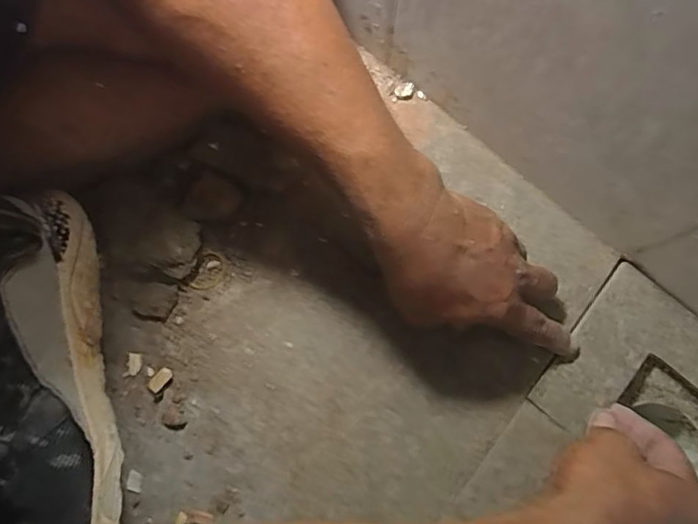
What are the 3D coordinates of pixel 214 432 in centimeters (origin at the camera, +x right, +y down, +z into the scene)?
(-9.8, 12.3, 41.5)

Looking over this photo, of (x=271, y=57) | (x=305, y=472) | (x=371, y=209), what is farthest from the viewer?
(x=305, y=472)

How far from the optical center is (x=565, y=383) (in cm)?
42.8

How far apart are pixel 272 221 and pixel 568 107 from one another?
23.5 centimetres

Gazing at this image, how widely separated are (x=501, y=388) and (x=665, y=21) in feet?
0.91

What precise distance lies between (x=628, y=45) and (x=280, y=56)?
0.18m

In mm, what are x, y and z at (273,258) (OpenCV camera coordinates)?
(-60, -4, 439)

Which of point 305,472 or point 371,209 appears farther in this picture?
point 305,472

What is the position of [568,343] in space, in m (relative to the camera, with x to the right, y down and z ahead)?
(0.165, 0.060, 0.424)

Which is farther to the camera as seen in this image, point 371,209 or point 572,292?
point 572,292

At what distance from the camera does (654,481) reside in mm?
340

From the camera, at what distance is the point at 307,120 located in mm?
294

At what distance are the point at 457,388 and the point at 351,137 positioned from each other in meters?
0.22

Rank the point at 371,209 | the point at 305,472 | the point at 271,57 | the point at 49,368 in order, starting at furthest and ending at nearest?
1. the point at 305,472
2. the point at 49,368
3. the point at 371,209
4. the point at 271,57

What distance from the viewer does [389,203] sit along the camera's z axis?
0.31 metres

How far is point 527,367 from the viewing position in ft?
1.41

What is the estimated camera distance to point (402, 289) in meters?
0.34

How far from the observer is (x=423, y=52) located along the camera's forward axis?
0.41 meters

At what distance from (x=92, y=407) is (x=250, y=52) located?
244mm

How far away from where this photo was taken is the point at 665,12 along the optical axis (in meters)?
0.24

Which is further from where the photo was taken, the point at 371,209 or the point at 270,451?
the point at 270,451

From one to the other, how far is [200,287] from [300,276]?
3.07 inches

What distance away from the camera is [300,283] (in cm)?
43.6
